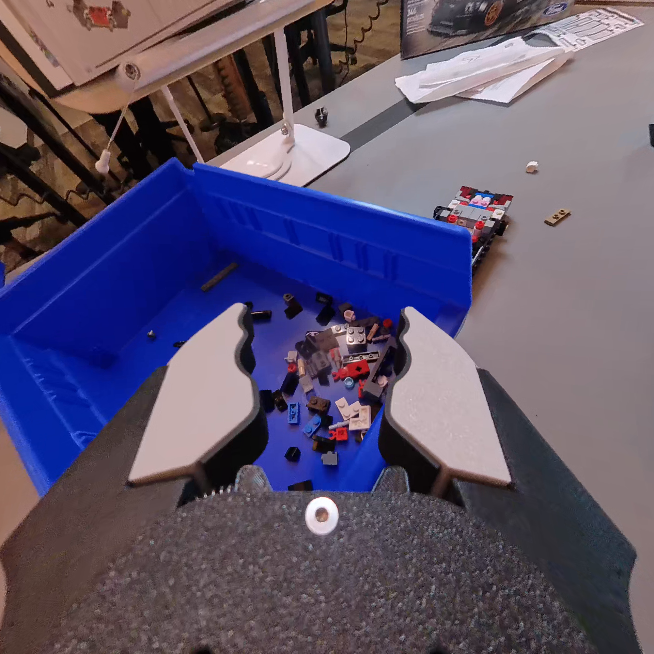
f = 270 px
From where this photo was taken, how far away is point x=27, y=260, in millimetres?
That's 1667 millimetres.
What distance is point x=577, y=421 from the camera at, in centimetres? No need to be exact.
Maybe 18 centimetres.
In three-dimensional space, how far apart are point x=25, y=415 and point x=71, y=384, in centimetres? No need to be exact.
Estimated: 6 centimetres.
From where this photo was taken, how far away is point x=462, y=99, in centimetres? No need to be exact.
Point x=462, y=99 sits about 40 centimetres away.
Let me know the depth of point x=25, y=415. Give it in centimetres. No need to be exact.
Point x=25, y=415 sits about 15 centimetres away.
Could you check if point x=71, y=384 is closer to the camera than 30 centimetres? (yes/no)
Yes
